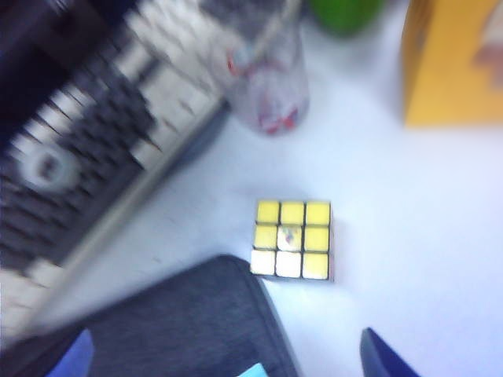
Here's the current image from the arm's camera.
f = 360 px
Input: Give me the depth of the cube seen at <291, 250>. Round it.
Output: ~26 cm.
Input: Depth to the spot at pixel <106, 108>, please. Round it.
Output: ~36 cm.
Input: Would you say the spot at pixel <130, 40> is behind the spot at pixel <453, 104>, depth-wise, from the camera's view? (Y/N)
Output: Y.
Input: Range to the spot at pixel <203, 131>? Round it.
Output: ~36 cm.
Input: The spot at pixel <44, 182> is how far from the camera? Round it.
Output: ~34 cm.
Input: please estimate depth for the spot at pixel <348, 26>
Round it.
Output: ~35 cm.
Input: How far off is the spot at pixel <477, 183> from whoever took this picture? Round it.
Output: ~30 cm.
